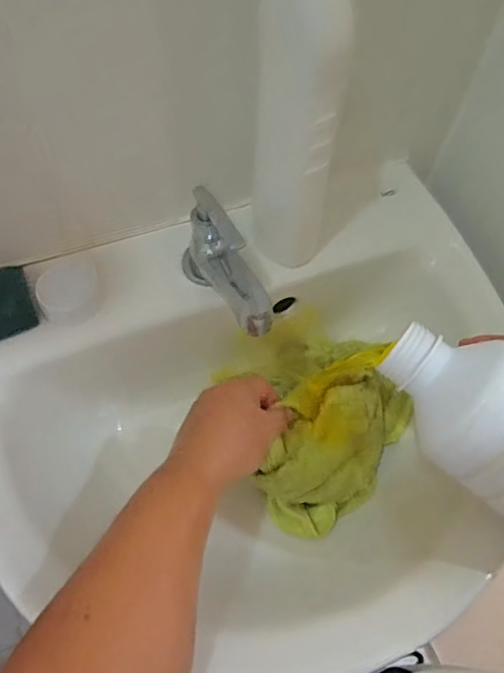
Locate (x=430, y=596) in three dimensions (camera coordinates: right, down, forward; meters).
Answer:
(0.122, 0.178, 0.363)

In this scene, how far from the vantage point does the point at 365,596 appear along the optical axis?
38.0 centimetres

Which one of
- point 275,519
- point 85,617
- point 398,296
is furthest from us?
point 398,296

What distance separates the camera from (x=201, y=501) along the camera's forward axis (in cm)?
33.1

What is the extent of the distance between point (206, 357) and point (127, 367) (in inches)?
3.14

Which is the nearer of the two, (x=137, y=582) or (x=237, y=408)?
(x=137, y=582)

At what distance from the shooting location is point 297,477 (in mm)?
428

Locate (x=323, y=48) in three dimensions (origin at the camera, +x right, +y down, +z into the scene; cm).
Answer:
(4.5, -18.1, 33.3)

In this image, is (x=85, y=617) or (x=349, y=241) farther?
(x=349, y=241)

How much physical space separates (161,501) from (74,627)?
7.9cm

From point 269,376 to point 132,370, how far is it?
13.9 centimetres

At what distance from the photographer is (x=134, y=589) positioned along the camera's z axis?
28.0 centimetres

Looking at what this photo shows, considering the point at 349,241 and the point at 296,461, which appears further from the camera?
the point at 349,241

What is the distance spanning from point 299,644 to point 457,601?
10.8 cm

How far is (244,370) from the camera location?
53.7 centimetres

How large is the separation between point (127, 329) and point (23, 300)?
0.295ft

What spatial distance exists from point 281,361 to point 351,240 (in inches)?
5.66

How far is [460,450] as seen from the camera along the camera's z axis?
32.0 cm

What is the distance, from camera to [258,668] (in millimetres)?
329

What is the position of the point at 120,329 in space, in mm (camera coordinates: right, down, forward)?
(-118, -7, 477)

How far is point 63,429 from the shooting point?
444mm

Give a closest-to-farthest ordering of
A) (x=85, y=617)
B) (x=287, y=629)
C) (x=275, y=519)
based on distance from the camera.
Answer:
(x=85, y=617)
(x=287, y=629)
(x=275, y=519)

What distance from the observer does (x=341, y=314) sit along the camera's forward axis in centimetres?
54.5
